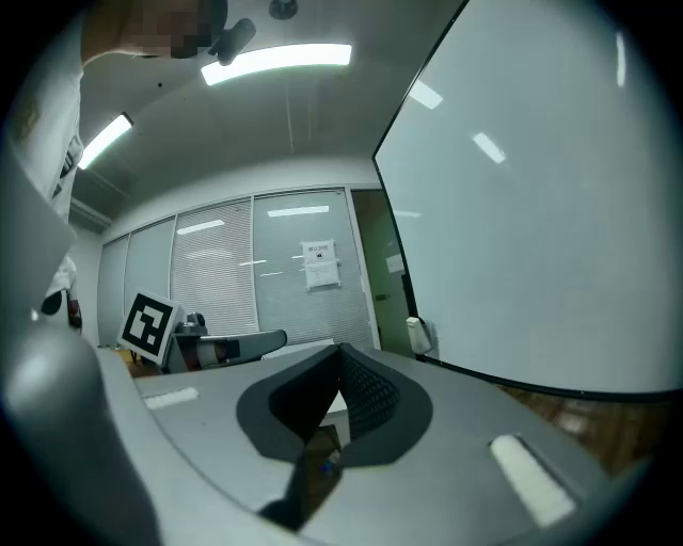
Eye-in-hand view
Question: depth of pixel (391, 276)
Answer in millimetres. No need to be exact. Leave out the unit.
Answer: 1769

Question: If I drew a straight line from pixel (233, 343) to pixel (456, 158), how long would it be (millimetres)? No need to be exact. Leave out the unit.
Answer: 549

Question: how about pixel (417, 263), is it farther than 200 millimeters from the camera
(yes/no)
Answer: yes

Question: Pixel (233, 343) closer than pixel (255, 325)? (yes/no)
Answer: yes

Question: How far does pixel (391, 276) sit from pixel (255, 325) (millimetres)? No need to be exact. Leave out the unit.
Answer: 1489

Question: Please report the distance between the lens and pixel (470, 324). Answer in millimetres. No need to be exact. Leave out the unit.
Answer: 338

